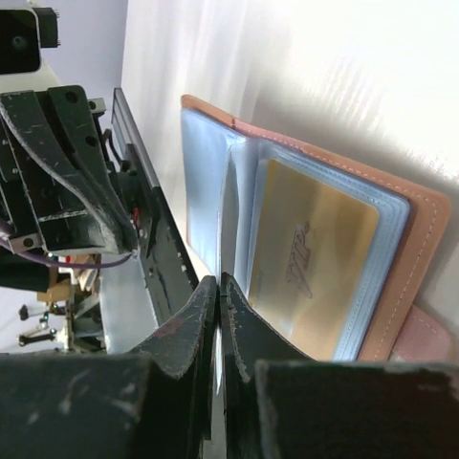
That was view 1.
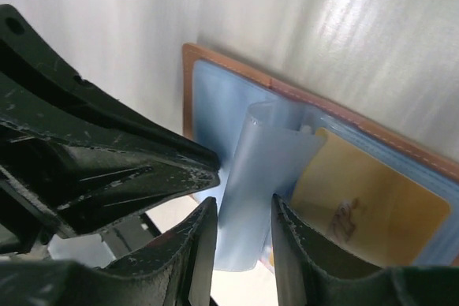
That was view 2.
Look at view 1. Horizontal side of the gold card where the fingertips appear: left
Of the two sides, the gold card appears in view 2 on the right.
